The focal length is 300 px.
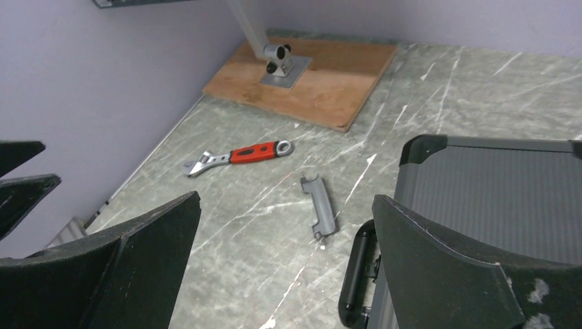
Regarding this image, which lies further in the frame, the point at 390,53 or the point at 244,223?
the point at 390,53

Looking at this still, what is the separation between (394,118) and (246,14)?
352mm

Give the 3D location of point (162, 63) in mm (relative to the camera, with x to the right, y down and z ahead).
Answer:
(-333, -248, 734)

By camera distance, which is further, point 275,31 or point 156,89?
point 275,31

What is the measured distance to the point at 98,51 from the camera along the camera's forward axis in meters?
0.63

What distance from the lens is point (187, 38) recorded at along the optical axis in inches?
29.90

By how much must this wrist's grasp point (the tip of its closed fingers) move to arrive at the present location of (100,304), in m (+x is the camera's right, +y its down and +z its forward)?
(-0.044, 0.018, -0.074)

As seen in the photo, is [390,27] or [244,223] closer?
[244,223]

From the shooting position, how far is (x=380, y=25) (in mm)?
626

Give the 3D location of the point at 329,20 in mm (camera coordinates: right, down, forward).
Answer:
(79, -338, 705)

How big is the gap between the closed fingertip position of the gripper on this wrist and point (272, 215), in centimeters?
36.2

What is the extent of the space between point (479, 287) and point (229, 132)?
0.64 meters

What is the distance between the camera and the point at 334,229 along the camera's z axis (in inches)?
17.12

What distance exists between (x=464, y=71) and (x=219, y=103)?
534 mm

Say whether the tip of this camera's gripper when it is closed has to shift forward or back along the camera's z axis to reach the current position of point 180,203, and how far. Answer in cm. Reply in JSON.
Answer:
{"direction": "back", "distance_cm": 2.2}

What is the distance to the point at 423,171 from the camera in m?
0.34

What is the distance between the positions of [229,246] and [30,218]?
492 mm

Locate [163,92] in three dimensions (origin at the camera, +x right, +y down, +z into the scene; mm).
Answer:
(-341, -183, 763)

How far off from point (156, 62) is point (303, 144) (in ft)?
1.46

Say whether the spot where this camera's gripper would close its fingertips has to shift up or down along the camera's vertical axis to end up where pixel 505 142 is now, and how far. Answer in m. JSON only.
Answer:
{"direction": "up", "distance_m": 0.041}

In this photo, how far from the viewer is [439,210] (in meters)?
0.31

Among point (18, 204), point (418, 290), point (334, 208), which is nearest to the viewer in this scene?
point (418, 290)

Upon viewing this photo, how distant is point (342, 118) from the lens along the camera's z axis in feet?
1.80

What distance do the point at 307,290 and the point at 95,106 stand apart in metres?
0.61

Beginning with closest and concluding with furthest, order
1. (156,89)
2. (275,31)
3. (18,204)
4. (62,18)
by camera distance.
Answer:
(18,204)
(62,18)
(156,89)
(275,31)

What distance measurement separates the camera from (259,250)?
47.6cm

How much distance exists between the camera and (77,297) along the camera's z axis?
0.222 ft
